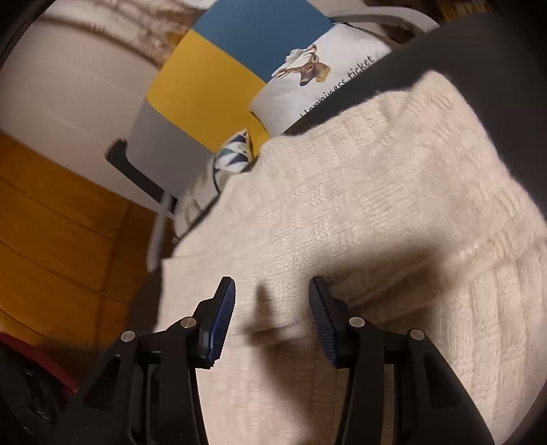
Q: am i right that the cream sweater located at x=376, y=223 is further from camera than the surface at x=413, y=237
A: Yes
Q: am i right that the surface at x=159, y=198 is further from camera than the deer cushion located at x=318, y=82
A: Yes
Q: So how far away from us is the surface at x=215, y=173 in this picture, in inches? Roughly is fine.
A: 28 in from the camera.
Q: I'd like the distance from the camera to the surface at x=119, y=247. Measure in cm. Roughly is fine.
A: I'd say 115 cm.
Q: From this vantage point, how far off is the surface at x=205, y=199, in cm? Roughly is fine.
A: The depth is 71 cm.
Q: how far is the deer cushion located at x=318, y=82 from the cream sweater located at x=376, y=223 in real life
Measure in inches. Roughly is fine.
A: Around 21 in, point to point.
